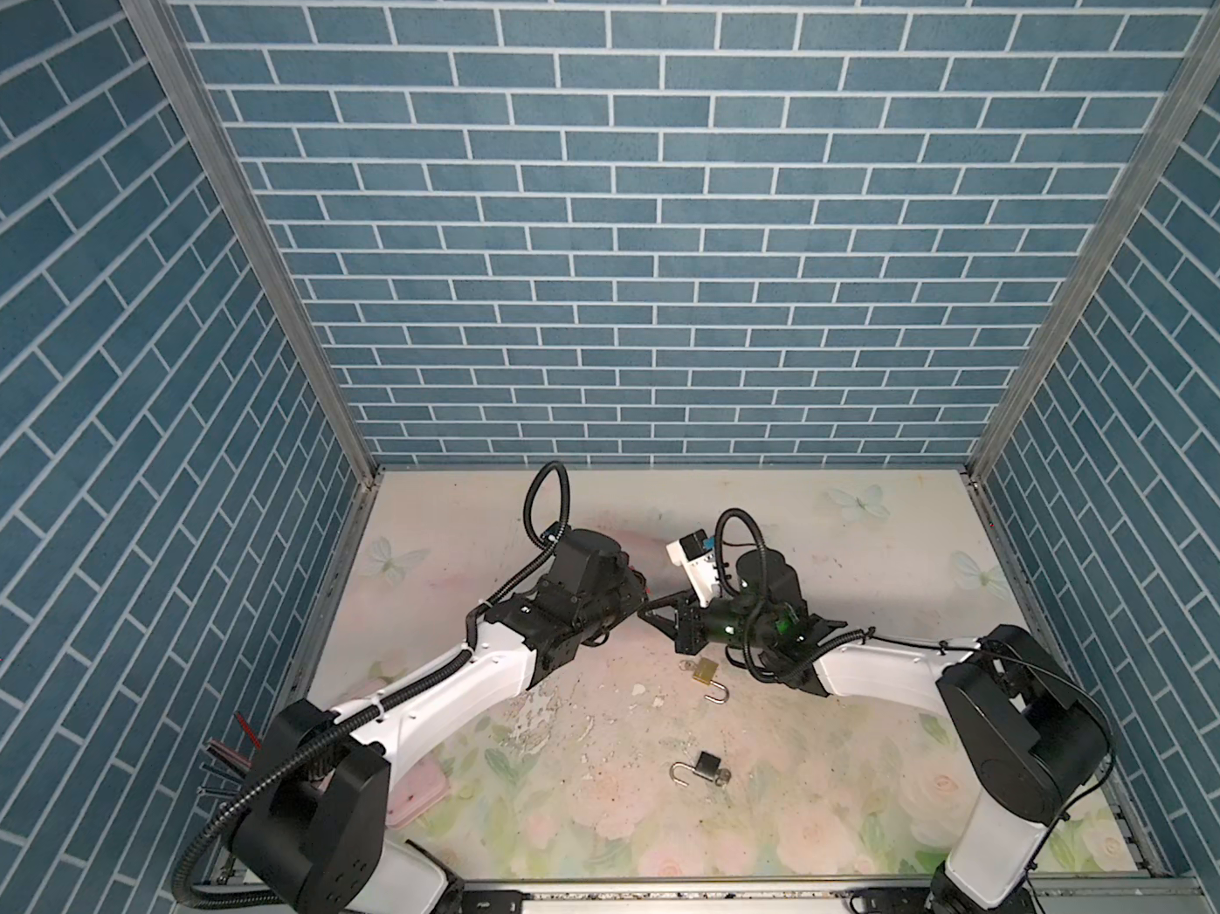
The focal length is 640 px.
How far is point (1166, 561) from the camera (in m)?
0.826
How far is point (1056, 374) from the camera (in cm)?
105.7
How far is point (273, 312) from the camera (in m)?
0.978
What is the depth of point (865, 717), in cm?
92.4
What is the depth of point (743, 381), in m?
1.124
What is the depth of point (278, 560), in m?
0.986
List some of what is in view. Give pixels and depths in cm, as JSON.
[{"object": "large brass padlock", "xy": [705, 670], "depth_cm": 96.1}, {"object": "black padlock", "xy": [710, 766], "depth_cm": 86.8}]
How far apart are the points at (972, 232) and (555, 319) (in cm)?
62.9
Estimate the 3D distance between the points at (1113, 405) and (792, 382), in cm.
46.8
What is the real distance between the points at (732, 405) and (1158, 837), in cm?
87.9
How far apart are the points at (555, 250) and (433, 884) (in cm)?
81.9
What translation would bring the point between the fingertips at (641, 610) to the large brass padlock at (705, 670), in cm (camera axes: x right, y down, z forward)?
9.4, 10.2, 9.1
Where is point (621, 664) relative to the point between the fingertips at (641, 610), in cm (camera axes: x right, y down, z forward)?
-3.2, 9.6, 10.7
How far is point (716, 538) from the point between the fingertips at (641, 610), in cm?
16.3
